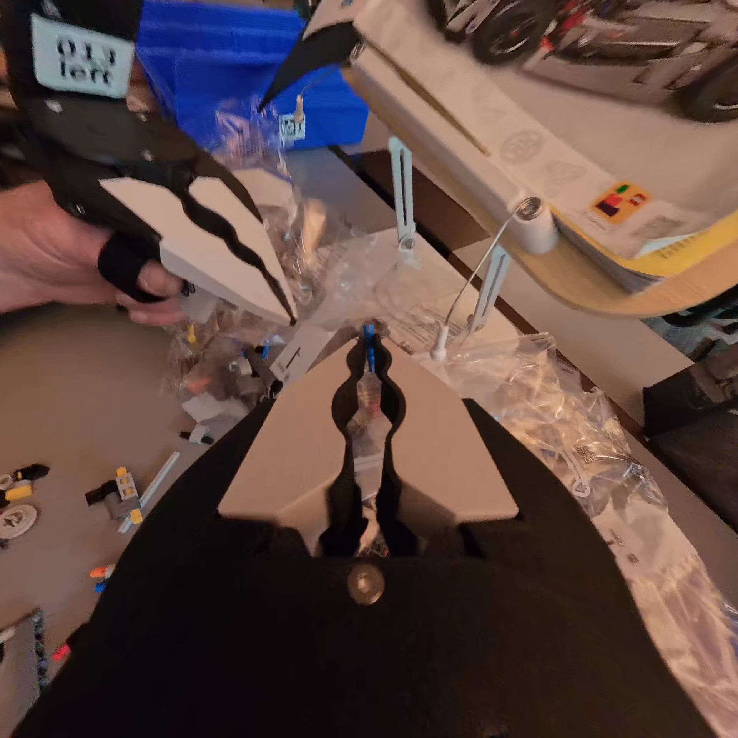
If I'm looking through this camera, how far away is the spot at pixel (249, 166)? Write numbers in words.
Thirty-six centimetres
In terms of distance to the camera, which is greater: the spot at pixel (252, 64) or the spot at pixel (83, 341)?
The spot at pixel (252, 64)
Which is the closer of the two, the spot at pixel (163, 474) or the spot at pixel (688, 452)?
The spot at pixel (163, 474)
how far is it the spot at pixel (163, 474) to the spot at pixel (286, 702)
Write numbers in words.
Twenty-two centimetres
camera to the spot at pixel (286, 702) distance pls
Write numbers in words.
Four centimetres
Quick one: depth of the spot at pixel (502, 494)? Write numbers in words.
Seven centimetres
